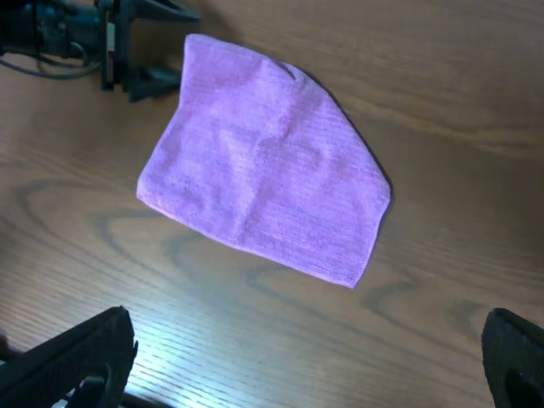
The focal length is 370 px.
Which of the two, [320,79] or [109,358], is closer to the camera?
[109,358]

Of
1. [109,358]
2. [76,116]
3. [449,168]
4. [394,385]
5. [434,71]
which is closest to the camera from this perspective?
[109,358]

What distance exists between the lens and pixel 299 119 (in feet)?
1.446

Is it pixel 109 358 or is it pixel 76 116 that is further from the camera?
pixel 76 116

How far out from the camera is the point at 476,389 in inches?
14.27

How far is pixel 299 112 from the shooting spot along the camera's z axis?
0.442 metres

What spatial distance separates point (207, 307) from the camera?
16.42 inches

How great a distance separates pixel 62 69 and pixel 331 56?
36.2 cm

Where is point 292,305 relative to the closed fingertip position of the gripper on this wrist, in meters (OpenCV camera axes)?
(0.016, 0.077, 0.311)

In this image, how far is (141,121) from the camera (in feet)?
1.586

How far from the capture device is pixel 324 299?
0.403 metres

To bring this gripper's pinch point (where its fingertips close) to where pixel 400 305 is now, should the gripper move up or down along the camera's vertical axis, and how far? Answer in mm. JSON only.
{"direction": "down", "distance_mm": 77}

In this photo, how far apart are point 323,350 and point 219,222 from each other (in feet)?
0.603

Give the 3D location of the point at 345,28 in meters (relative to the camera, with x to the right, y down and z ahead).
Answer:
(0.098, -0.234, 0.483)

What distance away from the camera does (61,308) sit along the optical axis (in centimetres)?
43.7

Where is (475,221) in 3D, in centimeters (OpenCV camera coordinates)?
(23.3, 2.0, 40.3)

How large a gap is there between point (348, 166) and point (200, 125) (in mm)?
187

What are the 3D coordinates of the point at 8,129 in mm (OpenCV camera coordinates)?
(-341, -97, 503)

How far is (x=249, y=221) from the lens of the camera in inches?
16.93

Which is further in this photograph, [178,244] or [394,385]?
[178,244]

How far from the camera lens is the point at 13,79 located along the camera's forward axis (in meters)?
0.522

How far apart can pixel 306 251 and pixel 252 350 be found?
12.2 cm

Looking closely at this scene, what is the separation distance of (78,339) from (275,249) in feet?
1.128

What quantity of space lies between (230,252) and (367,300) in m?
0.164

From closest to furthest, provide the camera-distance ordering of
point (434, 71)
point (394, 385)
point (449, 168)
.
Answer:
point (394, 385)
point (449, 168)
point (434, 71)

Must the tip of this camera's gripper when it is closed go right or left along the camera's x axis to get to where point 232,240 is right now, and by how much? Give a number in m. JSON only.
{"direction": "left", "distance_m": 0.052}

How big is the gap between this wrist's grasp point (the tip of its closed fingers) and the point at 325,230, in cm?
32.8
